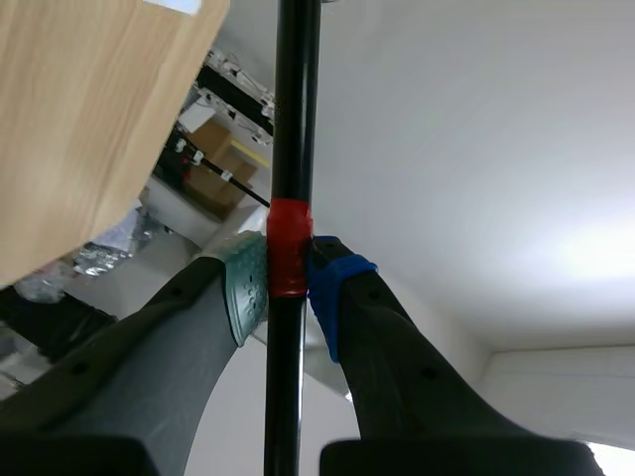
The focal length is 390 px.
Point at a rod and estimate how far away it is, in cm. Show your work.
Pixel: (290, 223)
Endpoints: (267, 236), (310, 238)
Size in the image = sqrt((310 - 267)**2 + (238 - 236)**2) = 43 px
Actual size ~ 1.3 cm
Depth = focal length * actual size / size in the image = 390 * 1.3 / 43 = 11.8 cm
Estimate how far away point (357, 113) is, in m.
1.604
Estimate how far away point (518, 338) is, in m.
2.471
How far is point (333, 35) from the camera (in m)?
1.355
